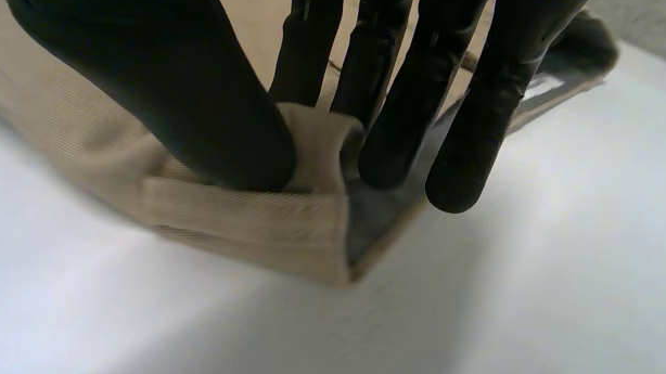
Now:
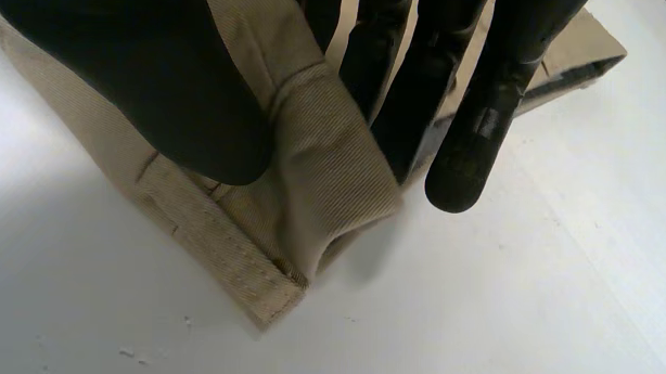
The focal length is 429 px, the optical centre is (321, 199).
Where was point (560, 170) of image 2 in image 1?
[532, 281]
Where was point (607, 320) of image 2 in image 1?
out of view
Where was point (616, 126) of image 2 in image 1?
[599, 181]
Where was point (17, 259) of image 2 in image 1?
out of view
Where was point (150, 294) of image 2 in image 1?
out of view
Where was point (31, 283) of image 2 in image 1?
out of view
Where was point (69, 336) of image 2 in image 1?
out of view
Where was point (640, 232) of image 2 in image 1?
out of view
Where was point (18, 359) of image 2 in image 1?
out of view
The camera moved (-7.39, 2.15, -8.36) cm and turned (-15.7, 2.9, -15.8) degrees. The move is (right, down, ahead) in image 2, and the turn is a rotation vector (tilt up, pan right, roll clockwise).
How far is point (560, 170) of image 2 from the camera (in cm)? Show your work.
Same point in image 1: (532, 281)
Lens distortion: small
Without the rotation = (532, 281) rotated by (15.7, -2.9, 15.8) degrees = (487, 212)
Parallax in x = 487 - 560 = -73 px
Pixels from centre = 487 - 321 = 166 px
Depth = (focal length · move right - pixels from centre · move ahead) / parallax = (429 · (-7.39) - 166 · (-8.36)) / (-73) = (-3170.31 - (-1387.76)) / (-73) = -1782.55 / (-73) = 24.4 cm
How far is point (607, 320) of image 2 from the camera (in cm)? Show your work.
Same point in image 1: out of view, so can't triangulate
Depth ≈ 20.3 cm
